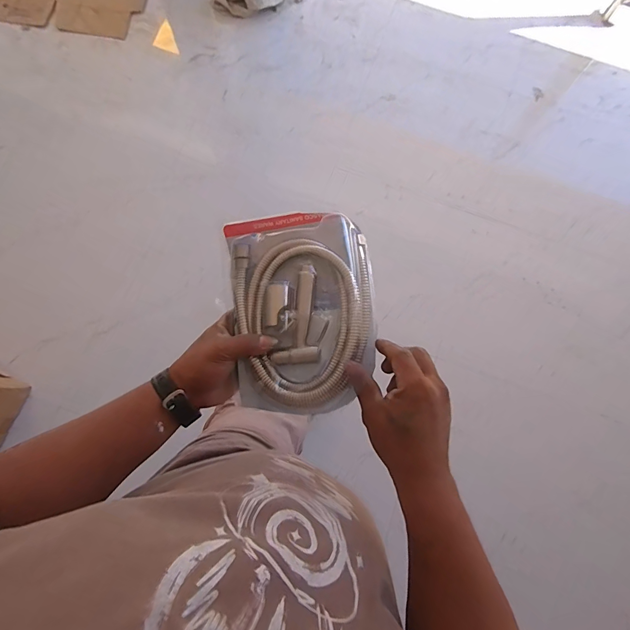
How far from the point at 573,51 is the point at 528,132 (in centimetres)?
63.4

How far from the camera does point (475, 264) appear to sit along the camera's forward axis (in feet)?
4.738

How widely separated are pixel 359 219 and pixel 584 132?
108.6 centimetres

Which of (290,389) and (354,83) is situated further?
(354,83)

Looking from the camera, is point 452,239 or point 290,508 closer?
point 290,508

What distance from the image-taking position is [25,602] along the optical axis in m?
0.181

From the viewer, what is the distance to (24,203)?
1267 millimetres

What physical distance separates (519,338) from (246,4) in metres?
1.775

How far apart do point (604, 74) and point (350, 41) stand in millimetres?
1207

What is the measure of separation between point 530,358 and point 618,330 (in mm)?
359

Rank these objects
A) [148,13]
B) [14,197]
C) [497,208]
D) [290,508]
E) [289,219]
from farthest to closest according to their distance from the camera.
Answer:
[148,13] → [497,208] → [14,197] → [289,219] → [290,508]

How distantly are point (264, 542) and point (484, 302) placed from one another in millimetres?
1363

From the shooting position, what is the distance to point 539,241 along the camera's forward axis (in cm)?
146.3

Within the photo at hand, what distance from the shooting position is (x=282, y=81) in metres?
1.594

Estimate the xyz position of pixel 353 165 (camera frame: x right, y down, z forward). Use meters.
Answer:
(0.156, -0.602, 1.509)

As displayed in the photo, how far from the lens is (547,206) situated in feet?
4.933

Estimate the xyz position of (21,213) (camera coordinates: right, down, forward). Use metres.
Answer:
(-0.998, -0.346, 1.277)

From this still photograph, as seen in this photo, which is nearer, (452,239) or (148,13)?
(452,239)

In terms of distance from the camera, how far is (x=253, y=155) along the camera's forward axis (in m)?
1.502

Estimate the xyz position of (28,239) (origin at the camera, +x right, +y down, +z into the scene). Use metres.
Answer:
(-0.989, -0.261, 1.294)

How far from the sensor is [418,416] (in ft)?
1.120

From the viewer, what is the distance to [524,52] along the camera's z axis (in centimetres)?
173.5

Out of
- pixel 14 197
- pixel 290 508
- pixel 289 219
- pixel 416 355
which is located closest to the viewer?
pixel 290 508
